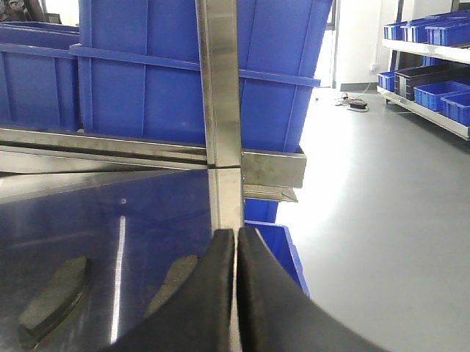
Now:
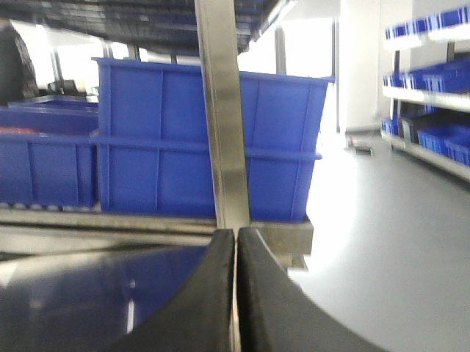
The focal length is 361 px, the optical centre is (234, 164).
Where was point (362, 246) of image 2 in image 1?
[350, 196]
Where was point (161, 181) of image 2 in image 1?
[148, 103]
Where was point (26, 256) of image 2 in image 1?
[4, 174]
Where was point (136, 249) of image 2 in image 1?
[121, 171]
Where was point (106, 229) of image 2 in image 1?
[89, 150]
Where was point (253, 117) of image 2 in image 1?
[249, 33]
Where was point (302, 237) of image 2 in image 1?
[294, 168]
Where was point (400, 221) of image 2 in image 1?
[389, 173]
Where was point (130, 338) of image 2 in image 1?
on the gripper
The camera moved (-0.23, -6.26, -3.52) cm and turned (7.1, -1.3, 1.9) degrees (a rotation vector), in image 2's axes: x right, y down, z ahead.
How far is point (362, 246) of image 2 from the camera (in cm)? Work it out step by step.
Same point in image 1: (350, 196)
Lens distortion: small
With the camera's turn undone = (350, 196) rotated by (-7.1, 1.3, -1.9) degrees = (363, 238)
Disparity in y = 238 - 246 = -8 px, too small to triangulate
Depth by eye ≈ 238.5 cm
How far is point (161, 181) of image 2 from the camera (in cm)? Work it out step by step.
Same point in image 1: (148, 103)
Lens distortion: small
With the camera's turn undone = (148, 103) rotated by (-7.1, 1.3, -1.9) degrees = (156, 151)
Disparity in y = 151 - 181 = -30 px
Pixels from centre = 151 - 164 = -13 px
Depth = (focal length × move down - pixels from centre × move ahead) / disparity = (361 × (-6.26) - (-13) × (-3.52)) / (-30) = (-2259.86 - 45.76) / (-30) = -2305.62 / (-30) = 76.9 cm
